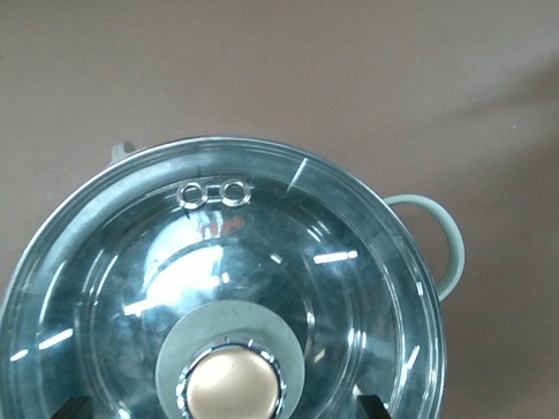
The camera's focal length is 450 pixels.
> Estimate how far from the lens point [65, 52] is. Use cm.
36.1 cm
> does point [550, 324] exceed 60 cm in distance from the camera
No
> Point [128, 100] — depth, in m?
0.366 m
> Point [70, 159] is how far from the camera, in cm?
35.4 cm
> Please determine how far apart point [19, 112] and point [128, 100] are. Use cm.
8.7 cm
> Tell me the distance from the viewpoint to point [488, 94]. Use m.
0.416 m
